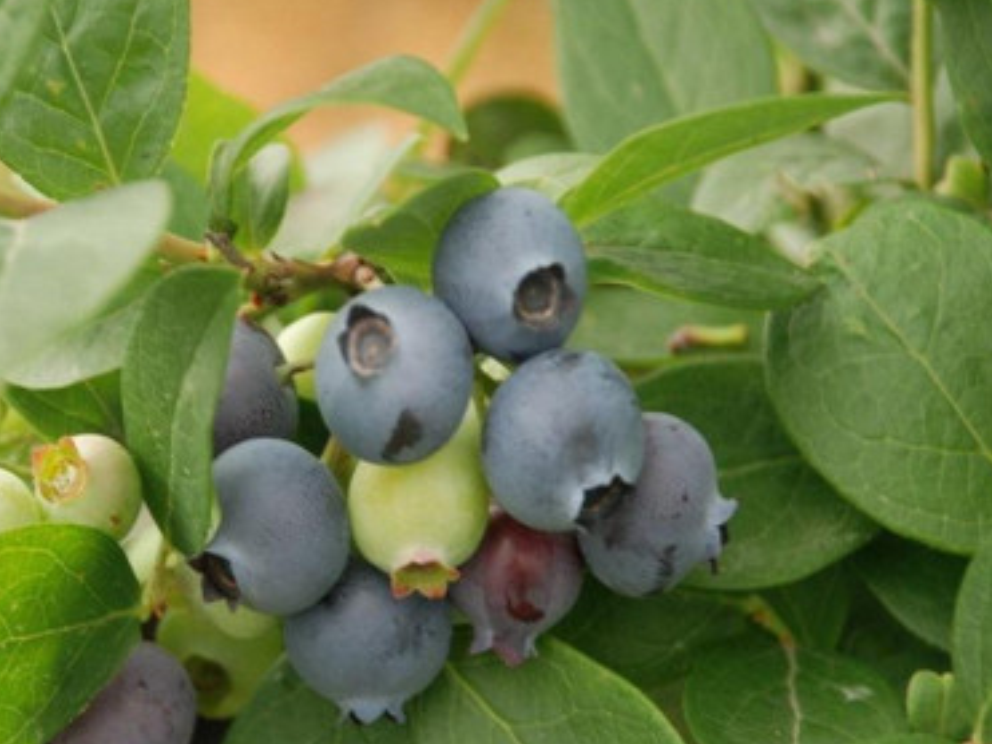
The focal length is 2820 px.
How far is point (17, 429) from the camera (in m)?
0.269
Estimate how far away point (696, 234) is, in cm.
25.2
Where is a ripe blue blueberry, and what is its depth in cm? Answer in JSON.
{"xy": [562, 440], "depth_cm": 23.0}
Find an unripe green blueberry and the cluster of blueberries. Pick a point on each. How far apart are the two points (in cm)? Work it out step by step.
Unripe green blueberry: pixel (423, 515), depth ≈ 23.7 cm
Cluster of blueberries: pixel (447, 467), depth ≈ 24.0 cm
Gap in the image plane ≈ 0.5 cm
Depth gap = 24.0 - 23.7 = 0.3 cm
Straight-line distance = √(gap in the image plane² + depth gap²) = √(0.5² + 0.3²) = 0.6 cm
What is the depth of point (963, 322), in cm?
26.2
